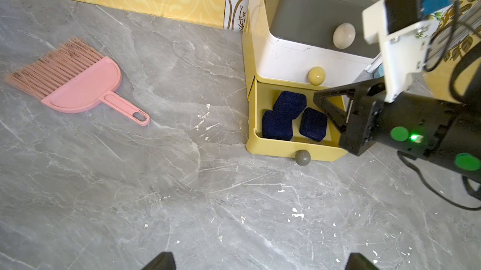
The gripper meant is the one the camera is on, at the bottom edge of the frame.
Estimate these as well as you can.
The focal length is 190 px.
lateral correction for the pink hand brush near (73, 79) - left
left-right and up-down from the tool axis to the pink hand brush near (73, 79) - left by 30.6 cm / up by 6.0 cm
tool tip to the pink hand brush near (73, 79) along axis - 26.7 cm
